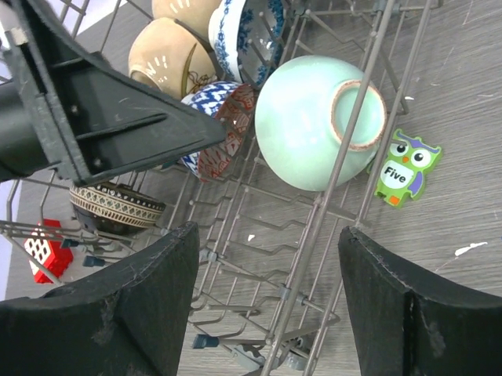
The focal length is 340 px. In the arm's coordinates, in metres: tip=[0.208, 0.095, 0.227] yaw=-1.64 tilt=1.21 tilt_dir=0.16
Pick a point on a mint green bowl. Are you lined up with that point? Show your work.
Mint green bowl: pixel (310, 89)
Going straight down, the gripper lands at: (383, 263)
Offset right in the picture ≈ -0.010 m
Offset up in the picture ≈ 0.117 m
Picture right, in the arm's axes = (cos(yaw), sin(yaw)) = (cos(-1.64), sin(-1.64)) = (-0.069, -0.998)
Picture up, in the arm's axes = (-sin(yaw), cos(yaw)) = (0.998, -0.069)
Move = offset right · picture right + offset up · picture up = -0.010 · (-0.069, -0.998) + 0.117 · (0.998, -0.069) = (0.117, 0.002) m
Goal = tip + move = (0.208, 0.095) + (0.117, 0.002) = (0.325, 0.097) m
Length of the move = √(0.117² + 0.002²) = 0.117 m
Lined up (within 0.02 m)? 0.117 ≥ 0.02, so no
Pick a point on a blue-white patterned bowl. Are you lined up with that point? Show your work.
Blue-white patterned bowl: pixel (238, 29)
Going straight down, the gripper lands at: (383, 263)
Offset right in the picture ≈ -0.090 m
Offset up in the picture ≈ 0.219 m
Picture right, in the arm's axes = (cos(yaw), sin(yaw)) = (cos(-1.64), sin(-1.64)) = (-0.069, -0.998)
Picture up, in the arm's axes = (-sin(yaw), cos(yaw)) = (0.998, -0.069)
Move = offset right · picture right + offset up · picture up = -0.090 · (-0.069, -0.998) + 0.219 · (0.998, -0.069) = (0.225, 0.075) m
Goal = tip + move = (0.208, 0.095) + (0.225, 0.075) = (0.433, 0.170) m
Length of the move = √(0.225² + 0.075²) = 0.237 m
Lined up (within 0.02 m)? 0.237 ≥ 0.02, so no
